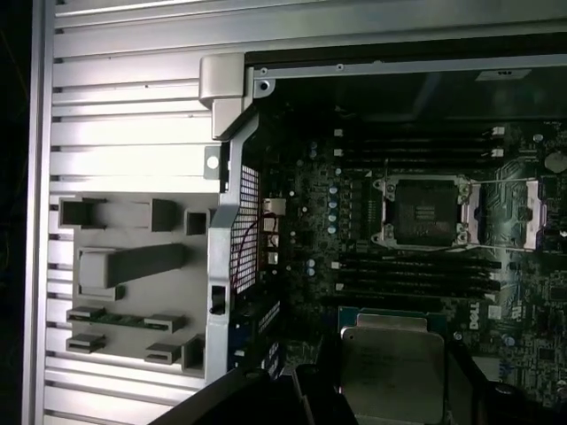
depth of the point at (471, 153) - 33.9 cm.
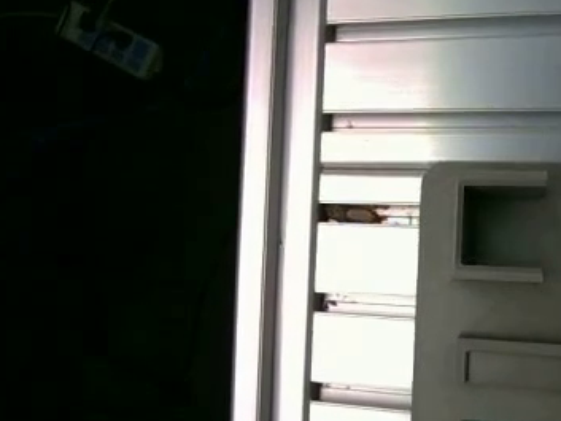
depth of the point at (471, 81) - 26.4 cm.
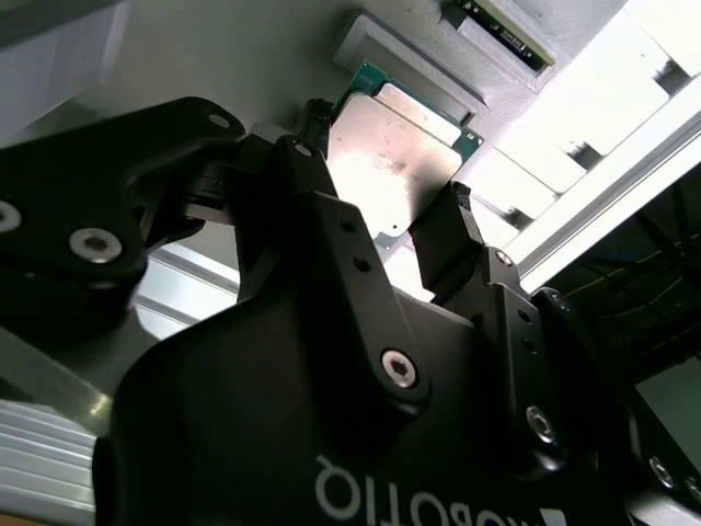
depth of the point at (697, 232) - 117.6 cm.
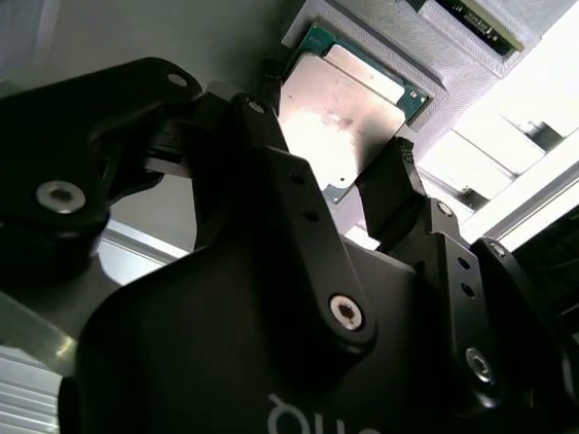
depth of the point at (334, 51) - 12.9 cm.
